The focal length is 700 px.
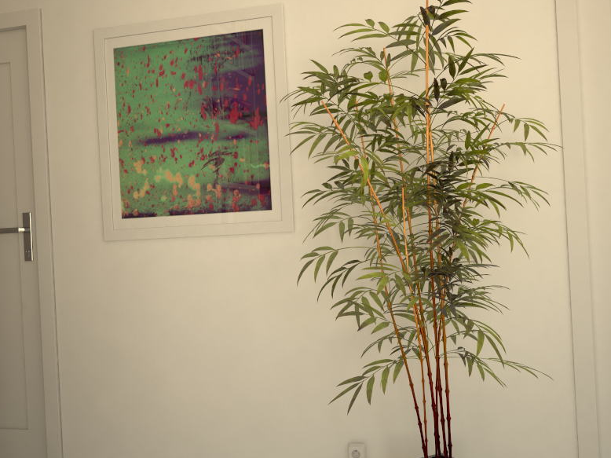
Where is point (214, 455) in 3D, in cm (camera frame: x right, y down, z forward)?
(-36, 90, 278)

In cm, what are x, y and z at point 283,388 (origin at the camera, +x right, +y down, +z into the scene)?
(-9, 62, 270)

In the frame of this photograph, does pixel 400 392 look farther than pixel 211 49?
No

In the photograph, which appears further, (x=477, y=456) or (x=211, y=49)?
(x=211, y=49)

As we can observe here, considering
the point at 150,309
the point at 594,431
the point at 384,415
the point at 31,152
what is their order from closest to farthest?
the point at 594,431
the point at 384,415
the point at 150,309
the point at 31,152

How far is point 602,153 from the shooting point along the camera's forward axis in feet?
7.84

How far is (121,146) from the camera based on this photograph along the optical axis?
287 cm

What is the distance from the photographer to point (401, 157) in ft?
7.06

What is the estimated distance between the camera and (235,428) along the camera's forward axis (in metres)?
2.76

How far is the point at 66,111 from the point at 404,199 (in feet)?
5.15

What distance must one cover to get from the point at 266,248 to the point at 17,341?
48.8 inches

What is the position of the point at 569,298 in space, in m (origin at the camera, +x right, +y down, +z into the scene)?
(0.92, 0.24, 2.40)

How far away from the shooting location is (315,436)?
266cm

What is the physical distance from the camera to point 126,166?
286cm

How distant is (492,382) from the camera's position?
2.48 m

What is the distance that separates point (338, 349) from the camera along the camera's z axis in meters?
2.63

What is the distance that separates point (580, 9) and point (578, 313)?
3.47ft

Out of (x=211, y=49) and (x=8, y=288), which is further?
(x=8, y=288)

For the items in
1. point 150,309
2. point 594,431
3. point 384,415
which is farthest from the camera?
point 150,309

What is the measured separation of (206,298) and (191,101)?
78cm

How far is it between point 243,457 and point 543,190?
5.01ft

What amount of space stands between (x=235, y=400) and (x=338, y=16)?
5.04 ft

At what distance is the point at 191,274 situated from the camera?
2801 mm
